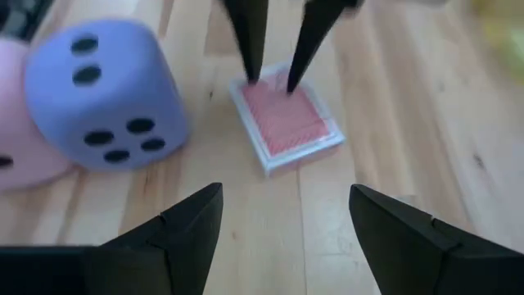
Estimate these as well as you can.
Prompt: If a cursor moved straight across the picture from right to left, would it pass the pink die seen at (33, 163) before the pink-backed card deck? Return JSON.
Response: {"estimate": "no"}

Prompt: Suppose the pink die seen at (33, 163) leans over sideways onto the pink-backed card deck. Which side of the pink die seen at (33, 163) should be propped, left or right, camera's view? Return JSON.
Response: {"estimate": "right"}

